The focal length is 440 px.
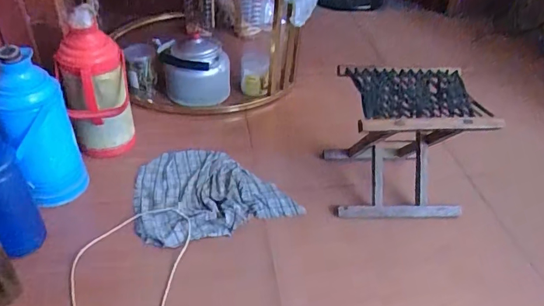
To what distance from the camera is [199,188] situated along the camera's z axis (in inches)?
44.65

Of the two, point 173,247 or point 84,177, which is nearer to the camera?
point 173,247

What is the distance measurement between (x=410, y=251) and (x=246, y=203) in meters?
0.407

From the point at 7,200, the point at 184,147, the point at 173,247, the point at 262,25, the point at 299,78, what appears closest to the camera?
the point at 7,200

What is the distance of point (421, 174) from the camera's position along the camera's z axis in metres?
1.126

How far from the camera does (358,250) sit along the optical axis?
39.93 inches

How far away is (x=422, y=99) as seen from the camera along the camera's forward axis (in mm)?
1029

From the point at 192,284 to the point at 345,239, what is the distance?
1.200 ft

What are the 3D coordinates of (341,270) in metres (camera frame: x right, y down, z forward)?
(0.151, 0.257, 0.969)

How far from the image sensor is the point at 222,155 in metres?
1.237

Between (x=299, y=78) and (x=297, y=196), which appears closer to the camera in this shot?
(x=297, y=196)

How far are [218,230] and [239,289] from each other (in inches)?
6.69

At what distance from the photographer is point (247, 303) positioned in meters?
0.894

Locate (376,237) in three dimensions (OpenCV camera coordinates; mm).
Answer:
(246, 199, 1049)

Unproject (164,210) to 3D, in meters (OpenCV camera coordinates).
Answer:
(-0.258, 0.138, 1.069)

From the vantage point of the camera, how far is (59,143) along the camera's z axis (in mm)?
1040

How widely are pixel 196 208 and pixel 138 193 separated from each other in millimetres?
165

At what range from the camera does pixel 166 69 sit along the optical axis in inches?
51.40

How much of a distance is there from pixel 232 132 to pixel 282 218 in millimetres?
363

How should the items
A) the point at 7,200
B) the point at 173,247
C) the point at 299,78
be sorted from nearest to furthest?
the point at 7,200 < the point at 173,247 < the point at 299,78

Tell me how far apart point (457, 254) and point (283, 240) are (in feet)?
1.325

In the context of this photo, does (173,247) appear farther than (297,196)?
No

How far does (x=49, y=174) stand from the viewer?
1026mm
